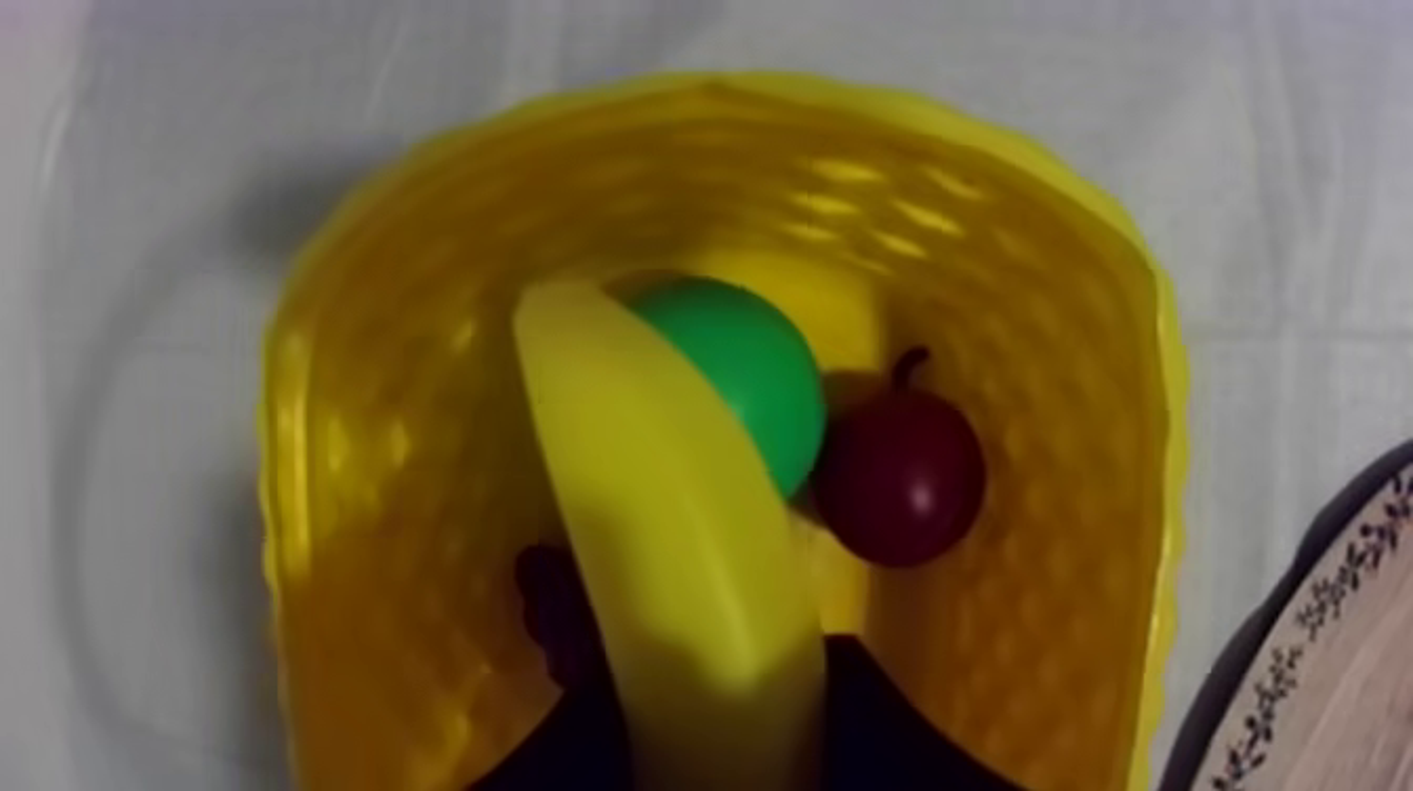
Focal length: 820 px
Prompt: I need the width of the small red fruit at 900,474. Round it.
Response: 5 cm.

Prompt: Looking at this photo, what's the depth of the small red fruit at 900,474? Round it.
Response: 21 cm.

